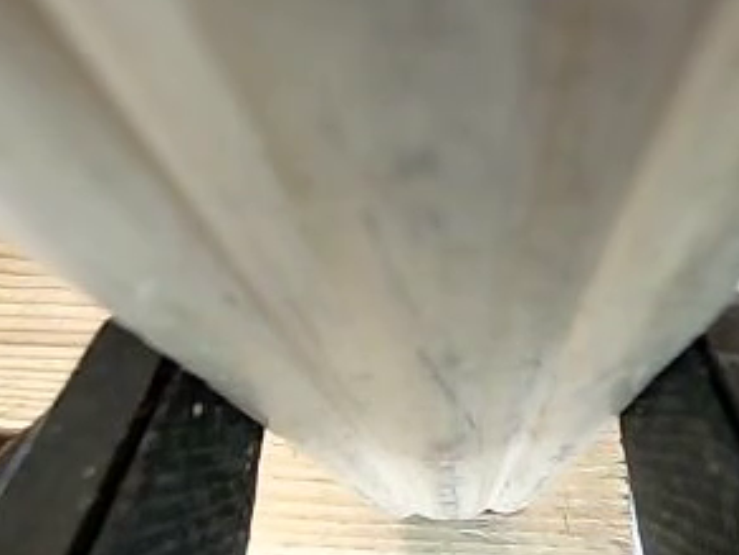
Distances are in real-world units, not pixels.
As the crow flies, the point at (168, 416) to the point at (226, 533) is 17 millimeters.
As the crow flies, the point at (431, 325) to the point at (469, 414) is 17 millimeters.
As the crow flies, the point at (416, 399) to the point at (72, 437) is 30 millimeters.
